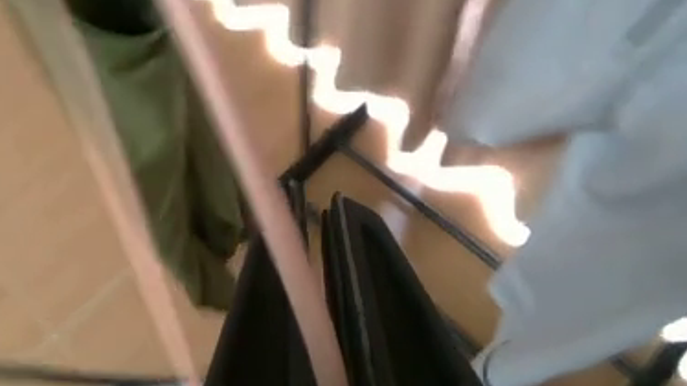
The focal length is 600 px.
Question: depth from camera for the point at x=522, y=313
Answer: 31.7 inches

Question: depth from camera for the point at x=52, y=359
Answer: 42.5 inches

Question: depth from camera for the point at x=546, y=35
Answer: 30.3 inches

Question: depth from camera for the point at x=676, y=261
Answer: 19.1 inches

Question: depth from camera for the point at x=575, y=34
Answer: 27.8 inches

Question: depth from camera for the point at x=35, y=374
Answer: 42.0 inches

